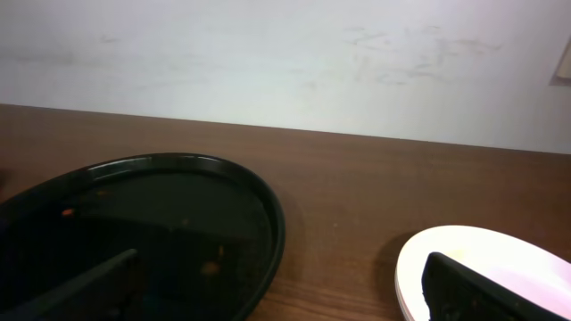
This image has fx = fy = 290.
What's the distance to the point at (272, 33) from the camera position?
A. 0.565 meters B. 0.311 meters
A. 0.565 meters
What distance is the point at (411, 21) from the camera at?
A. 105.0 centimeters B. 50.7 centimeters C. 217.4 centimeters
B. 50.7 centimeters
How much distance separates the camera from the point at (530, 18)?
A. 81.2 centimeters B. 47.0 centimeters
B. 47.0 centimeters
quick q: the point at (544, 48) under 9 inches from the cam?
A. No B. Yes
A. No
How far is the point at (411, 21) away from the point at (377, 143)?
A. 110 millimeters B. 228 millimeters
B. 228 millimeters
